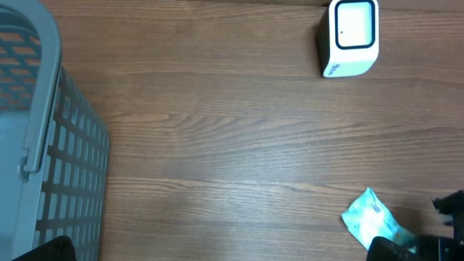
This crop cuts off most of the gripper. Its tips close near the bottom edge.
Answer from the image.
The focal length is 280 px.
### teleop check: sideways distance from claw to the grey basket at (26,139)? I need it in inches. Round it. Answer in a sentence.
To line the gripper up with the grey basket at (26,139), it needs to move 6in left.

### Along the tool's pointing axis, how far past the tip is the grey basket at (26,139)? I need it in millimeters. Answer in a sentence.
Ignoring sideways offset, the grey basket at (26,139) is ahead of the fingertips along the tool axis by 133mm.

